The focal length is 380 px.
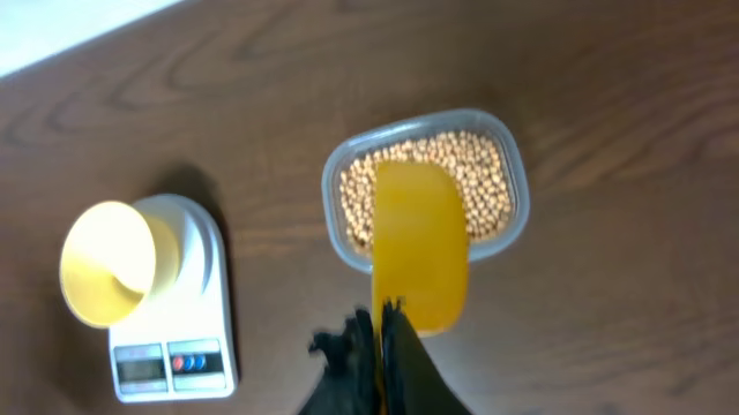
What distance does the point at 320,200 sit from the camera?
397mm

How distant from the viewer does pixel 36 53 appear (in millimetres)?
528

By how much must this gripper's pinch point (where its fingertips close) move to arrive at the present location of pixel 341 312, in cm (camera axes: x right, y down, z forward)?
(-2.4, 7.3, 28.1)

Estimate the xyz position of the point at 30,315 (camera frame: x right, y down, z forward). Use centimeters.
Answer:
(-44.0, 14.5, 48.8)

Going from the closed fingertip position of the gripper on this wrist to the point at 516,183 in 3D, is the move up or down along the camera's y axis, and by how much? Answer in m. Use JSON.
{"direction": "up", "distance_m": 0.051}

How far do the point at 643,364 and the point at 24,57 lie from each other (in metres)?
0.82

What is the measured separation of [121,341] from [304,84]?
35.5 centimetres

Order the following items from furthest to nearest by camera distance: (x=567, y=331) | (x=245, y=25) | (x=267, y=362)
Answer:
(x=245, y=25)
(x=267, y=362)
(x=567, y=331)

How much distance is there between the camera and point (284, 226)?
404mm

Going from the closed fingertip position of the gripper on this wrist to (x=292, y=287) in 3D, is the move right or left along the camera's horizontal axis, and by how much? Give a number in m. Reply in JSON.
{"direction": "left", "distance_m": 0.076}

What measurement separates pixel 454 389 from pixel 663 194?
247 millimetres

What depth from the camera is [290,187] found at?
0.41 m

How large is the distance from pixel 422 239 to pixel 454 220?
1.3cm

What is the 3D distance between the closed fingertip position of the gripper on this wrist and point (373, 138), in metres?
0.24

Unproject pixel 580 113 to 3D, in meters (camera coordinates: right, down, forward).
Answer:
(0.195, -0.084, 0.338)

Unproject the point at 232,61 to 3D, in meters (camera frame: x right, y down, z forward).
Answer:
(-0.161, -0.174, 0.451)

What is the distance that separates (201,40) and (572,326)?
1.693 ft

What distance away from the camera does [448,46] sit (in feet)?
1.25

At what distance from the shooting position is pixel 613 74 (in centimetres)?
33.5

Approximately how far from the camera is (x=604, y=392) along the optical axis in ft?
1.00

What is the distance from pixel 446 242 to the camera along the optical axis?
117 millimetres

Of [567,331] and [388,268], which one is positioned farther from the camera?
[567,331]

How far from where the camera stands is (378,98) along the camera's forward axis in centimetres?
39.4

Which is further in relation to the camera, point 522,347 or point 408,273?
point 522,347

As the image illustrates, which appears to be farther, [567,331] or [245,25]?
[245,25]

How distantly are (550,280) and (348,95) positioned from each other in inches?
10.64

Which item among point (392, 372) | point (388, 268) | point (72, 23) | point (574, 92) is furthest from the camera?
point (72, 23)
